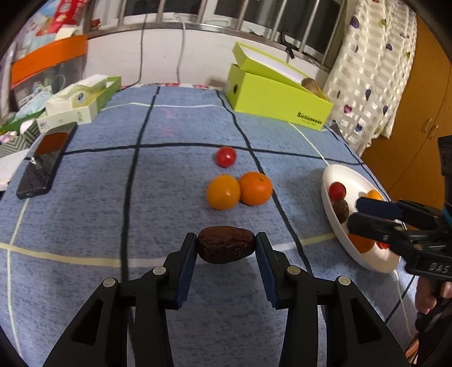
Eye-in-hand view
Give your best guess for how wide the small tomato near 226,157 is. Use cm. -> 2.6 cm
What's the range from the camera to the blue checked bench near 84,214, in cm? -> 12.8 cm
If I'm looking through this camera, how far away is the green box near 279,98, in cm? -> 34.6 cm
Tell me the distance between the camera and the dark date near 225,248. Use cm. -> 10.6 cm
